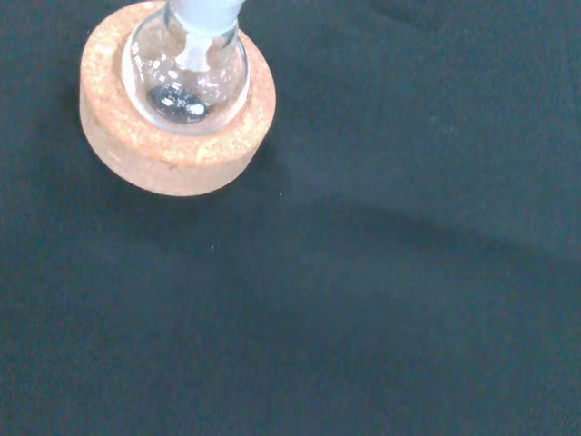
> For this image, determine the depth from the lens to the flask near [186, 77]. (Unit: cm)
20.6
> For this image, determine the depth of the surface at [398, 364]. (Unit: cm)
24.6
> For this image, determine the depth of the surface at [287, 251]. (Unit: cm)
24.7
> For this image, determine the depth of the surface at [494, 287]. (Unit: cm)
28.1
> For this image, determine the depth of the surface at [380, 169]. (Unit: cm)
28.3
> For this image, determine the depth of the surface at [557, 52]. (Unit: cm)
37.3
